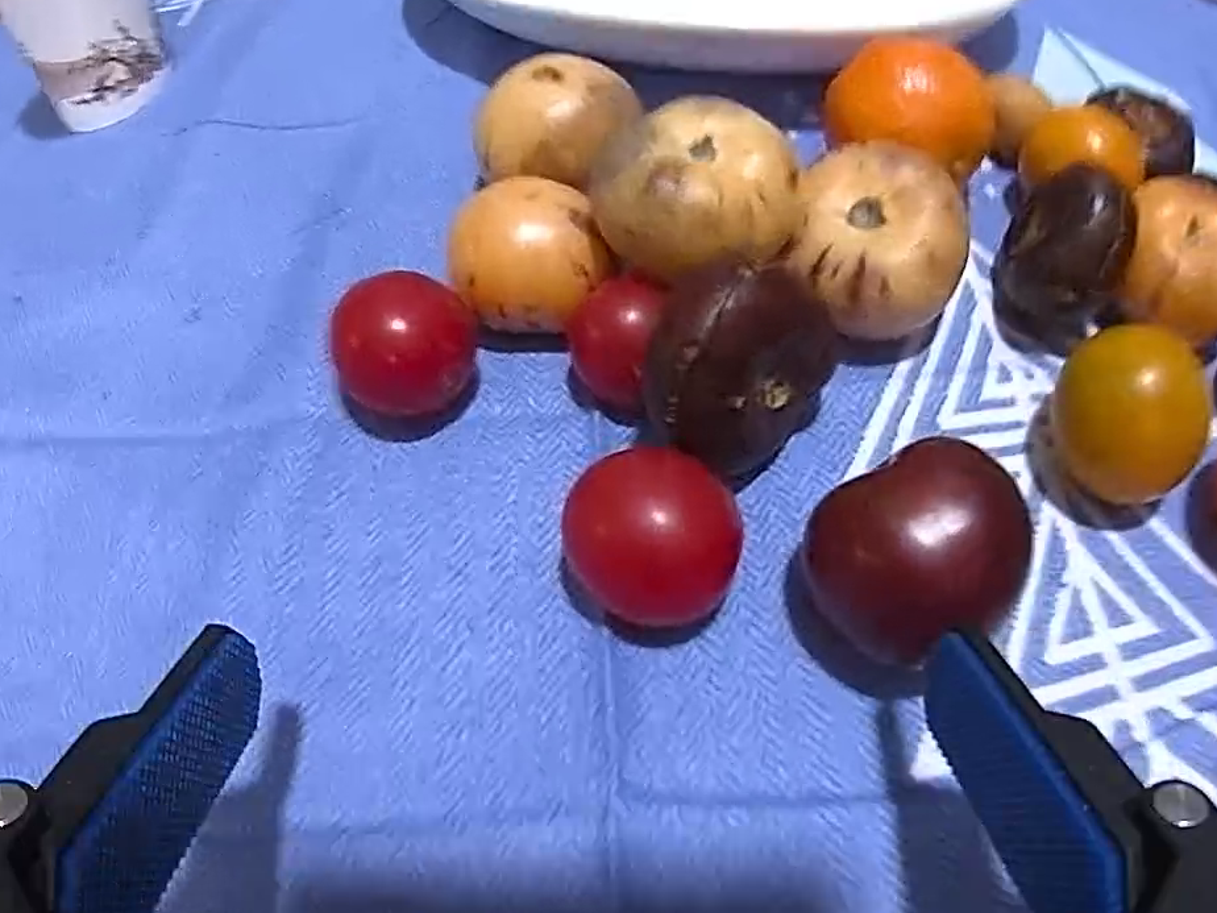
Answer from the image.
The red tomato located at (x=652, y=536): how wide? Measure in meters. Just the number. 0.031
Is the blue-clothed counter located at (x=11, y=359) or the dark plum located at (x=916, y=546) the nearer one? dark plum
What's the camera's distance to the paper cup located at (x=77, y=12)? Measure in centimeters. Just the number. 23.0
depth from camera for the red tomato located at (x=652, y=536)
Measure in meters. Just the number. 0.130
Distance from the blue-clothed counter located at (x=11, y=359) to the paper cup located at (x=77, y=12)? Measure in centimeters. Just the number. 13.9
